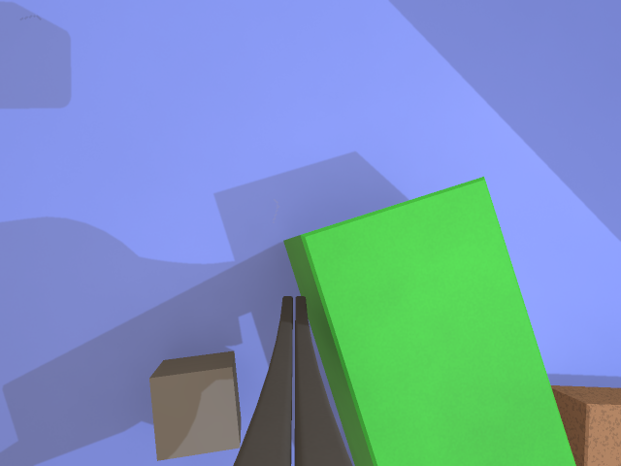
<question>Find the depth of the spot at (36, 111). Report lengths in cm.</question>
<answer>18.2</answer>
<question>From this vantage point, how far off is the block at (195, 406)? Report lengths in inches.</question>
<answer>6.3</answer>
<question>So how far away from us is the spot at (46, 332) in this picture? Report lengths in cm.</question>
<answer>17.9</answer>
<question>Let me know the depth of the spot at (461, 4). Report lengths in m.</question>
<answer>0.206</answer>
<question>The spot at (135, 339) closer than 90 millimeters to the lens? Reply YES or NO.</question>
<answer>NO</answer>
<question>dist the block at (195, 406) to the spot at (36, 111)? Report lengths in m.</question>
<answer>0.124</answer>
